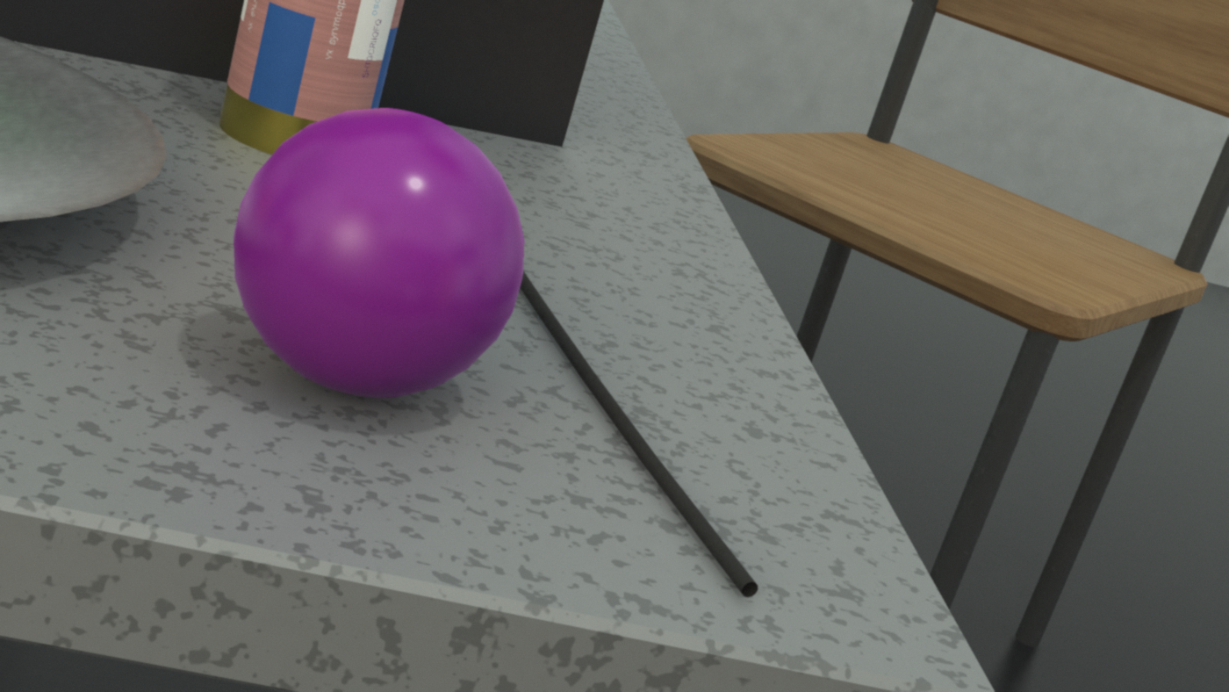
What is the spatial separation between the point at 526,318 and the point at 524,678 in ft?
0.543

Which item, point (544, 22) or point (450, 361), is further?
point (544, 22)

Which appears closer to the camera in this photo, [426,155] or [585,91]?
[426,155]

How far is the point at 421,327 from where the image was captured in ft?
1.144

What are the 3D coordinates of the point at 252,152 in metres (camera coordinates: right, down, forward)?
(-0.121, -0.065, 0.540)

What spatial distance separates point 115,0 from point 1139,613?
5.563 ft

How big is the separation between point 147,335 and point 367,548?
97 millimetres

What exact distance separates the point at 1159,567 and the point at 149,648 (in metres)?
2.037

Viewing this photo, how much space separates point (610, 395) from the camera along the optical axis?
416 millimetres

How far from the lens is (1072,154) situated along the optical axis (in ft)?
12.826

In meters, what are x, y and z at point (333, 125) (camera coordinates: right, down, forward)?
(-0.062, -0.049, 0.357)

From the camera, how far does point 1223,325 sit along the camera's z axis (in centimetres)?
366.8

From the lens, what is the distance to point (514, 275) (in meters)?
0.366

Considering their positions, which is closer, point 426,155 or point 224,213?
point 426,155

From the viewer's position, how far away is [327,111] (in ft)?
1.776

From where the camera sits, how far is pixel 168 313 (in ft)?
1.290

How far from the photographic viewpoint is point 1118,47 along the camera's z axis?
1694mm

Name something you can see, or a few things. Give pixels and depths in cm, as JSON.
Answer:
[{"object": "ball", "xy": [378, 252], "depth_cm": 34.1}]
